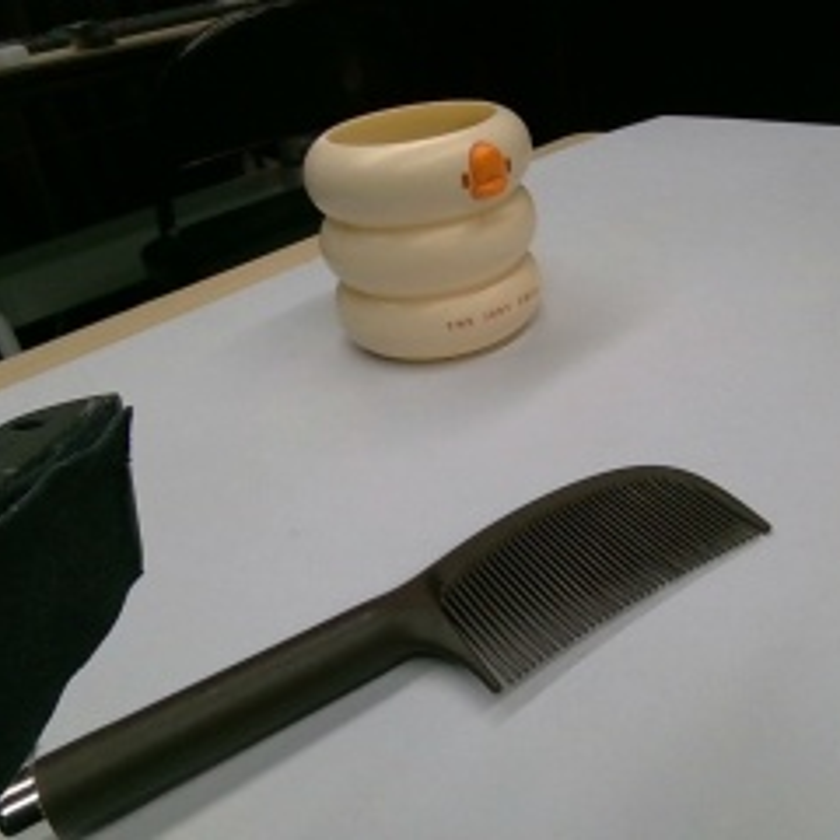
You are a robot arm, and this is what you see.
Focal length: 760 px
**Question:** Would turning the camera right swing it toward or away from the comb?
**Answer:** toward

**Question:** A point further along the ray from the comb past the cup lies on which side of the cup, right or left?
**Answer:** left

